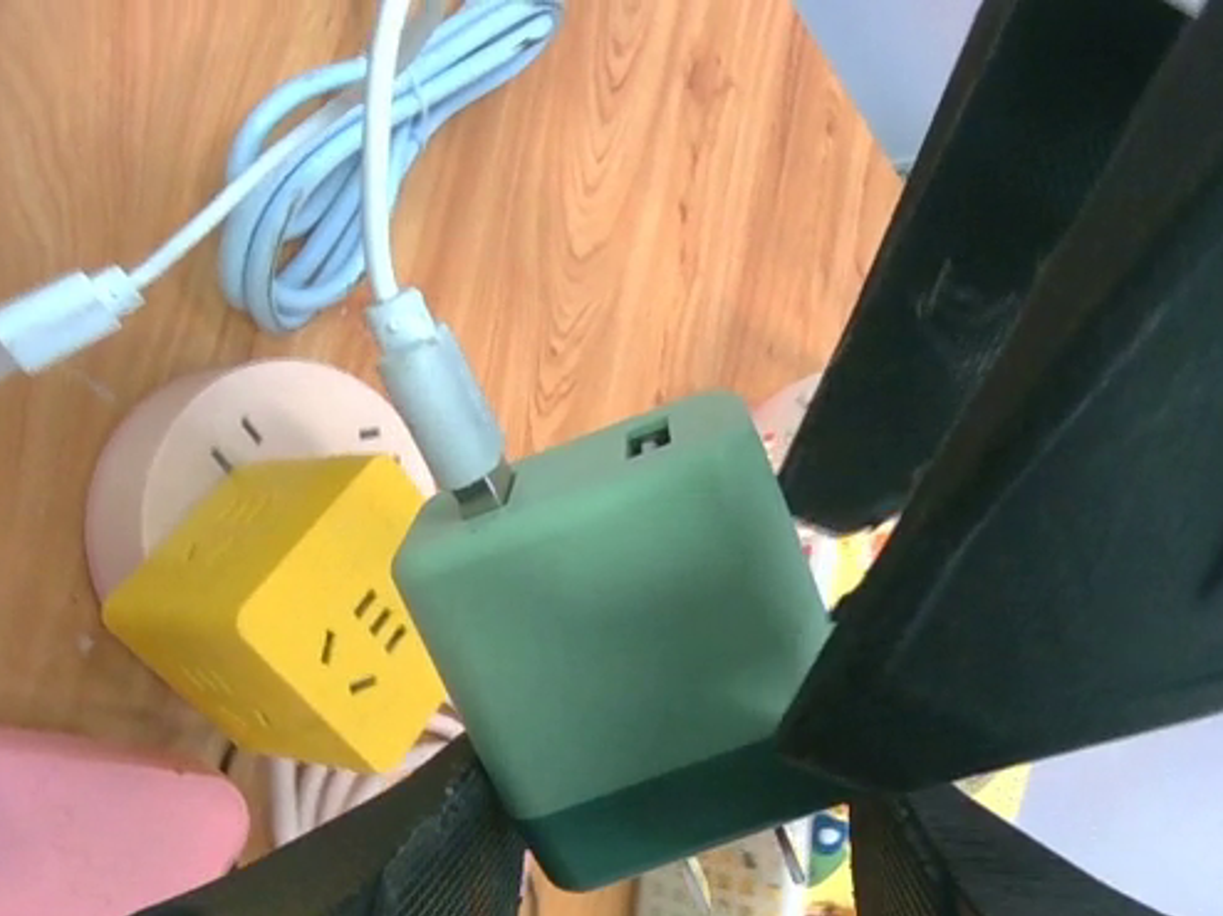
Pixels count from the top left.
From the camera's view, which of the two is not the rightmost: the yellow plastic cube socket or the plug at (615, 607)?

The yellow plastic cube socket

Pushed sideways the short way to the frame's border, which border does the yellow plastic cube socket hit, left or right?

Left

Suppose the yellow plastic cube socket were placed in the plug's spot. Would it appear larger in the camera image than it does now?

Yes

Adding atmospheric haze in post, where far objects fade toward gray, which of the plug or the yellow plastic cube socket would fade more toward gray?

The yellow plastic cube socket

